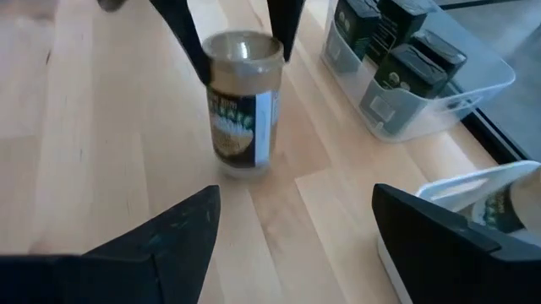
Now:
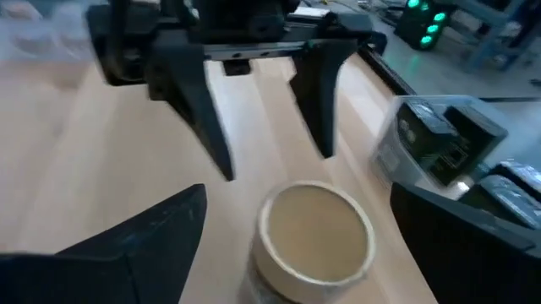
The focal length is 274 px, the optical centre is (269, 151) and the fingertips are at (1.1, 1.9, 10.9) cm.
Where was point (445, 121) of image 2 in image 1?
[373, 6]
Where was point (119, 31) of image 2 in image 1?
out of view
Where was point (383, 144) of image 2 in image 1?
[329, 39]
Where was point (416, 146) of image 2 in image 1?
[350, 33]
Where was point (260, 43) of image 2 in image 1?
out of view
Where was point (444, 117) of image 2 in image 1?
[374, 4]
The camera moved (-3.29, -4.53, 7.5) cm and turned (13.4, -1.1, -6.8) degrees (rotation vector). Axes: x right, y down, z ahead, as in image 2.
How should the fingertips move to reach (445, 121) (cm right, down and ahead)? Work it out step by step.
Match in image 1: (373, 6)
Lens distortion: small
With the camera's turn undone = (373, 6) rotated by (-13.4, 1.1, 6.8) degrees = (382, 91)
Shift in x = 382 - 445 = -63 px
Pixels from centre = 382 - 269 = 113 px
Depth = (focal length * move right - pixels from centre * move ahead) / shift = (274 * (-3.29) - 113 * 7.5) / (-63) = (-901.46 - 847.5) / (-63) = -1748.96 / (-63) = 27.8 cm
Right of the camera: about 18.0 cm
Down from the camera: about -3.2 cm
Offset = (right, down, depth) - fingertips = (18.0, -3.2, 27.8) - (1.1, 1.9, 10.9) = (16.9, -5.1, 16.9) cm
Between the fingers? no
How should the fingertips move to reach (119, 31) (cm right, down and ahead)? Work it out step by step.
Match in image 1: out of view, so can't triangulate
Depth by eye: about 13.3 cm
Right of the camera = (x - centre x) * depth / focal length = (119 - 269) * 13.3 / 274 = -7.3 cm
Down from the camera = (y - centre y) * depth / focal length = (31 - 151) * 13.3 / 274 = -5.8 cm
Offset = (right, down, depth) - fingertips = (-7.3, -5.8, 13.3) - (1.1, 1.9, 10.9) = (-8.4, -7.7, 2.4) cm
Between the fingers? no
